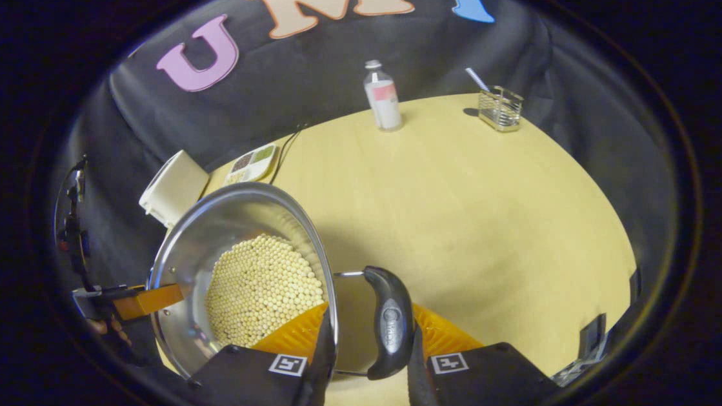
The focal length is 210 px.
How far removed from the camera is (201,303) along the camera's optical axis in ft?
0.590

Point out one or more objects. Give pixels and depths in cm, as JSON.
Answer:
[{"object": "pot", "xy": [229, 219], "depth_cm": 20.7}]

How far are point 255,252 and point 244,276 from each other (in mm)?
36

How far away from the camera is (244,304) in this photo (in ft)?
0.572

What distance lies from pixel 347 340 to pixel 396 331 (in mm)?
146

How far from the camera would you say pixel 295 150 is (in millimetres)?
499

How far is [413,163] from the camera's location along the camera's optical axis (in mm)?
360

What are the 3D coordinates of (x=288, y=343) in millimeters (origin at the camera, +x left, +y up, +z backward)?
(36, -76, -75)

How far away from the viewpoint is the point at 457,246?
23.6 cm

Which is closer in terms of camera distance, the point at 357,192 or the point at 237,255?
the point at 237,255

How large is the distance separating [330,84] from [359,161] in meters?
0.293

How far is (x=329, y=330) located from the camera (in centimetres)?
9.2

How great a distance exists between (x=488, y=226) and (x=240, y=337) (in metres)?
0.343

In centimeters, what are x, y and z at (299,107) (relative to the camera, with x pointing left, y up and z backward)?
(17.6, 31.2, -51.7)

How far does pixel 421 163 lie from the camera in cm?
35.5

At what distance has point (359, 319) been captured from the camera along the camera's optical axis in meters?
0.203

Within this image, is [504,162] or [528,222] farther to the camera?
[504,162]

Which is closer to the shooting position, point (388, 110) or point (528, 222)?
point (528, 222)
